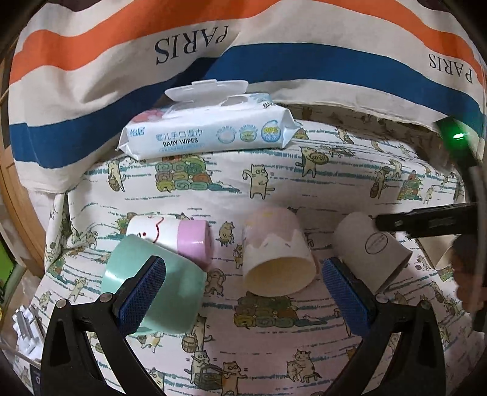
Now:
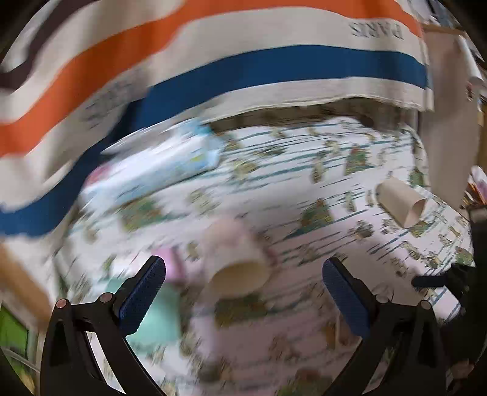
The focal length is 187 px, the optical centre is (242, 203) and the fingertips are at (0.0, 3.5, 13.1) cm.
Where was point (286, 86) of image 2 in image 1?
[367, 92]
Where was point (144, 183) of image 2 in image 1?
[202, 138]
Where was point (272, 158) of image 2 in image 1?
[341, 157]
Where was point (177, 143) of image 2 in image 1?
[254, 107]
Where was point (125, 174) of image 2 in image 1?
[185, 121]
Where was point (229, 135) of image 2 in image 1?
[298, 123]
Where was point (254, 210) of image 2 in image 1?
[308, 207]
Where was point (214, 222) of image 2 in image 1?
[263, 208]
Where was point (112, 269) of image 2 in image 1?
[127, 228]
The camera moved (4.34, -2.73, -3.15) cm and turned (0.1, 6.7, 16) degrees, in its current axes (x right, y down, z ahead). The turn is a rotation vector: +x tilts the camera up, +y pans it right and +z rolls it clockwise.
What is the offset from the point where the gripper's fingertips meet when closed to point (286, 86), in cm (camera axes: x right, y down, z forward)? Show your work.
In image 1: (367, 92)
Lens distortion: too large to triangulate
Depth ~ 25.6 cm
Right of the camera ~ 7.2 cm
Down from the camera ~ -19.2 cm
Offset = (right, down, depth) - fingertips = (7.2, -19.2, 25.6) - (0.0, 3.5, 13.1) = (7.2, -22.7, 12.5) cm
Is that point where the fingertips would close? no
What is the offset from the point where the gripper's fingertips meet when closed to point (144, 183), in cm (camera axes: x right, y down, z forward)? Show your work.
In image 1: (202, 138)
Lens distortion: large, but it has little effect on this depth
Without the rotation = (202, 138) rotated by (-0.1, -6.7, -16) degrees = (162, 153)
Disparity in y = 153 - 183 = -30 px
Pixels from centre = 153 - 203 = -50 px
Depth = (focal length * move down - pixels from centre * move ahead) / disparity = (187 * (-2.73) - (-50) * (-3.15)) / (-30) = (-510.51 - 157.5) / (-30) = -668.01 / (-30) = 22.3 cm
Right of the camera ~ -13.0 cm
Down from the camera ~ -2.6 cm
Offset = (right, down, depth) - fingertips = (-13.0, -2.6, 22.3) - (0.0, 3.5, 13.1) = (-13.0, -6.1, 9.2) cm
Is that point where the fingertips would close? no
